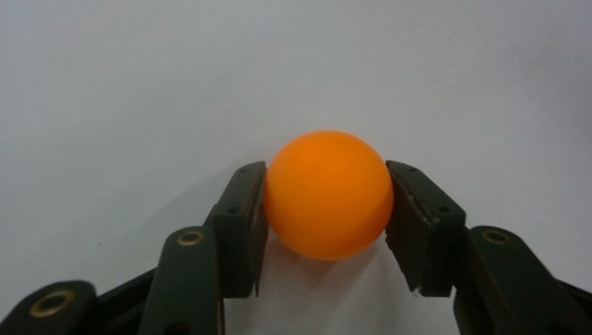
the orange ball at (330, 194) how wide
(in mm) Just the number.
35

